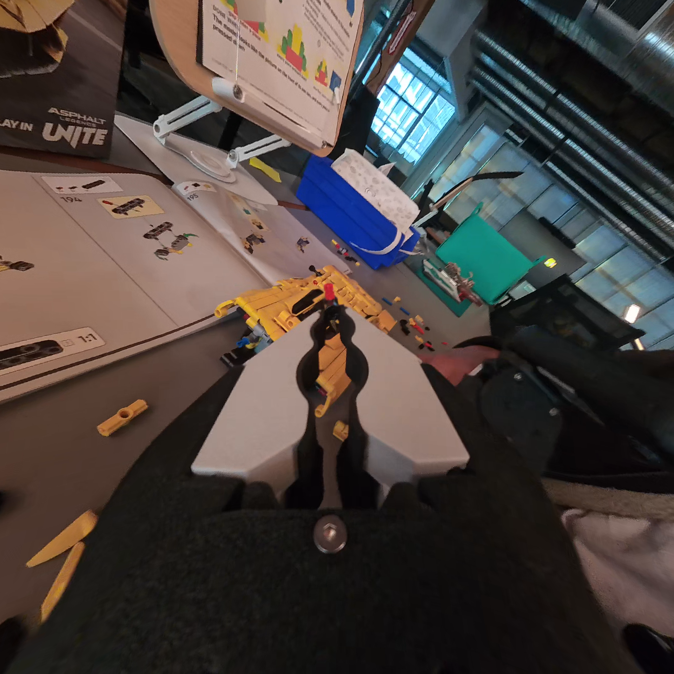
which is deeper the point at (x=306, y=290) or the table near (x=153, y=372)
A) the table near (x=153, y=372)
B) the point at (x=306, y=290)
B)
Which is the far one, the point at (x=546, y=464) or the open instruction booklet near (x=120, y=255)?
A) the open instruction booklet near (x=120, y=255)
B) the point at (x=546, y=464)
A)
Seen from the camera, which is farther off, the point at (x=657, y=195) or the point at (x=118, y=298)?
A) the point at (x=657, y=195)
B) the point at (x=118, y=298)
A)
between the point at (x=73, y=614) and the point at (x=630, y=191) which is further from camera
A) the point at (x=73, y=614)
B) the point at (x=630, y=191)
B)
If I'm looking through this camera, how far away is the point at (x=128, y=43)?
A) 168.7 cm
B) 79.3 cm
A)
